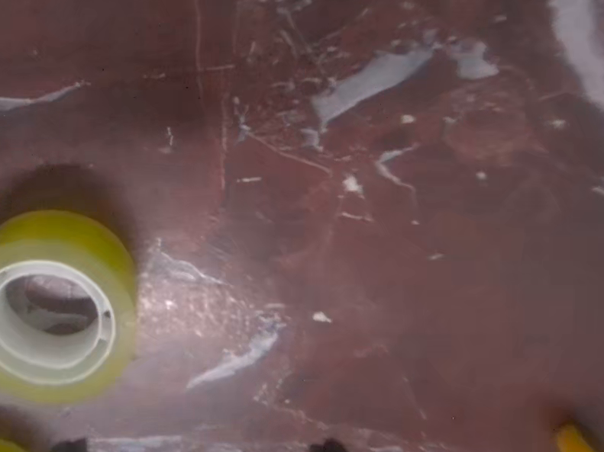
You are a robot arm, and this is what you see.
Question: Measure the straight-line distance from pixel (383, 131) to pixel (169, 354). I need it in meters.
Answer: 0.09 meters

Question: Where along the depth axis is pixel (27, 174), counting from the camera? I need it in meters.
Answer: 0.13 meters

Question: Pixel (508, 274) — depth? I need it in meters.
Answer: 0.17 meters

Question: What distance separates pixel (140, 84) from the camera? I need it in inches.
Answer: 5 inches

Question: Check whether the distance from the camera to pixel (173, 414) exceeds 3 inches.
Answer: Yes

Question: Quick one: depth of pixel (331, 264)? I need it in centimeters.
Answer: 16 centimeters

